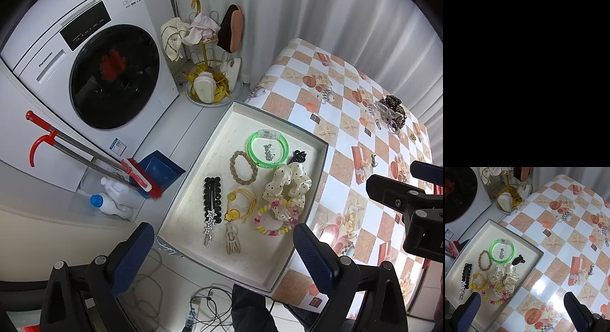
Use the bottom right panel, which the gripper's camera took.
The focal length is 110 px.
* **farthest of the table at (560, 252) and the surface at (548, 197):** surface at (548, 197)
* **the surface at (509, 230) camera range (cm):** 32.0
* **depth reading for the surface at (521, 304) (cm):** 27.9
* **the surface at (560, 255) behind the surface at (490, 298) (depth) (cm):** 5.0
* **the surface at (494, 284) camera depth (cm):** 26.8
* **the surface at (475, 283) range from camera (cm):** 29.2
